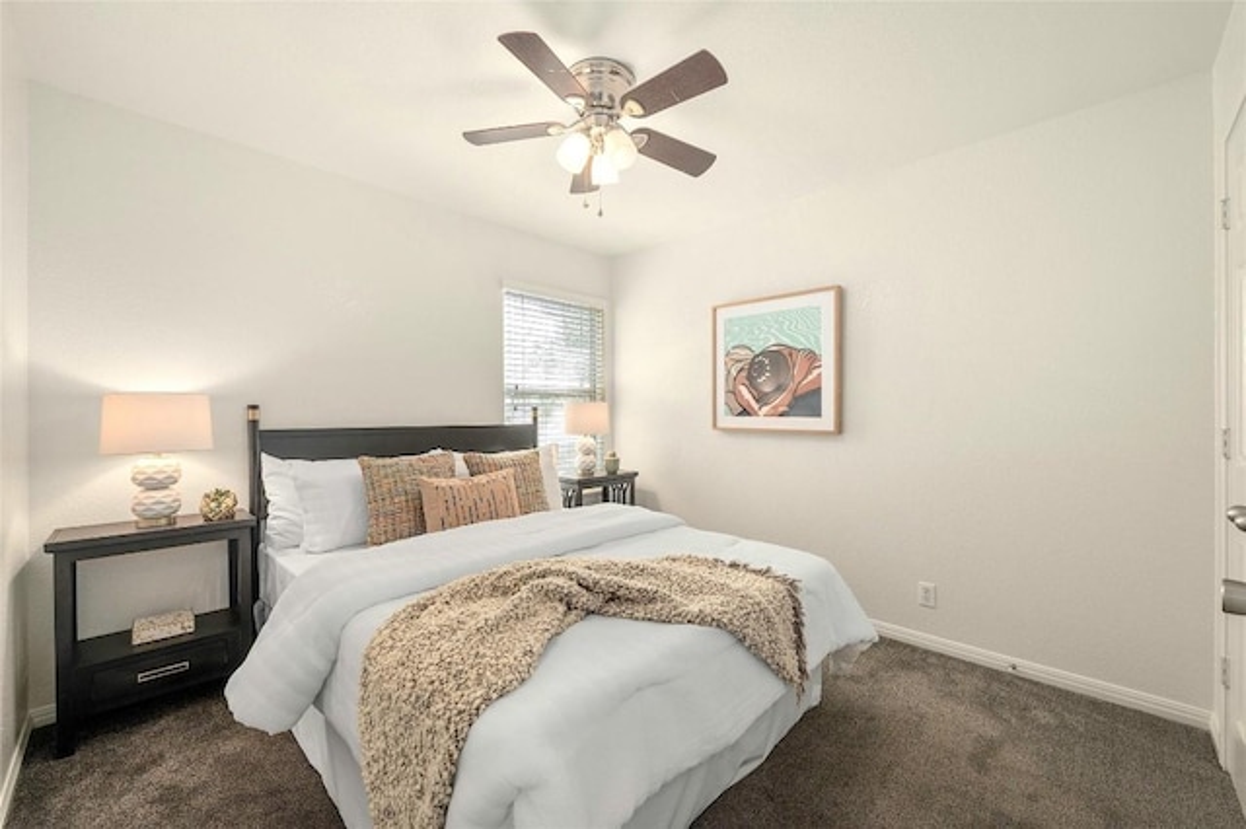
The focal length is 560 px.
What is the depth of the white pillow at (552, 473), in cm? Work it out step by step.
Endpoints: (548, 444), (554, 510)
True size ~ 39.2 cm
Apparent size = sqrt((554 - 548)**2 + (510 - 444)**2) = 66 px
Depth = focal length * true size / apparent size = 560 * 39.2 / 66 = 332.6 cm
